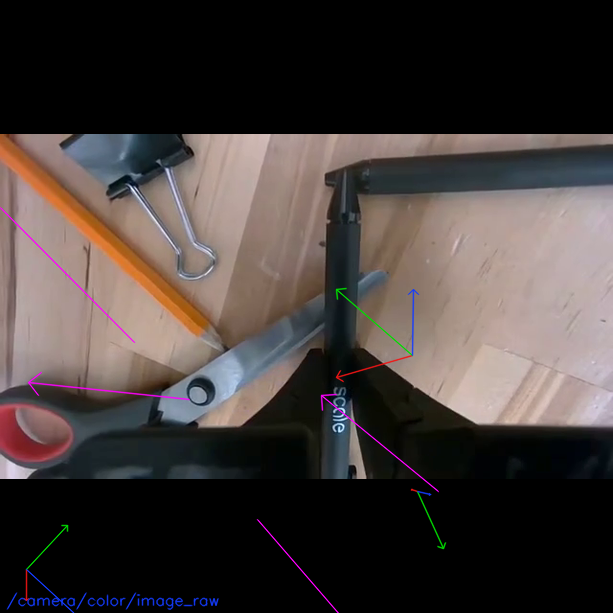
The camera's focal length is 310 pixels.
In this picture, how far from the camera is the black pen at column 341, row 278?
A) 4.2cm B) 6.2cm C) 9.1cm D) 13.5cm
C
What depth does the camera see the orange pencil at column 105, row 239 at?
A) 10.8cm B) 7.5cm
A
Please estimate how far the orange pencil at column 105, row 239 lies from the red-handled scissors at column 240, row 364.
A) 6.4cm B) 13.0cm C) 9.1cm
A
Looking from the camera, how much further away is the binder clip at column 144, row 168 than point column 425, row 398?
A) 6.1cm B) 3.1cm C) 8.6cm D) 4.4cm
B
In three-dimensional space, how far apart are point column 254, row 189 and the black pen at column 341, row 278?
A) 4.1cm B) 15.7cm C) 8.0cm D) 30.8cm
A
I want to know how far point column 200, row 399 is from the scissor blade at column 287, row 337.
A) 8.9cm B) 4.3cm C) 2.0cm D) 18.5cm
B
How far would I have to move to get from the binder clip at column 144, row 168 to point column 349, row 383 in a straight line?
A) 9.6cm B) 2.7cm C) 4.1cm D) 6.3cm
A
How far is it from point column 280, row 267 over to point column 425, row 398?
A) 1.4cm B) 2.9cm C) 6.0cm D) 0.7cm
C
